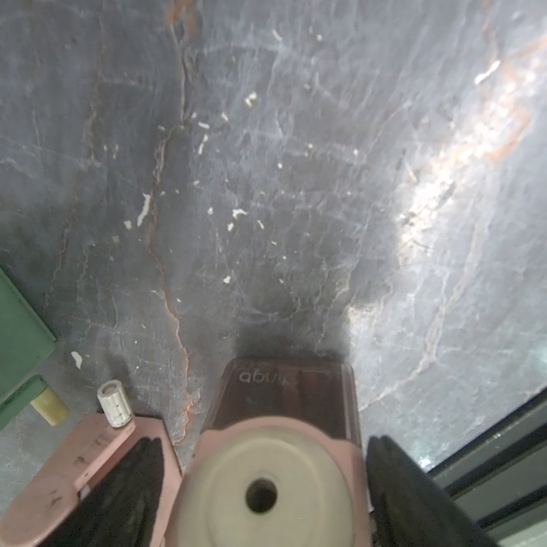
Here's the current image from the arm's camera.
From the wrist camera view, how far is the pink pencil sharpener at 268,492 from the fingertips? Tell me briefly.
roughly 1.2 cm
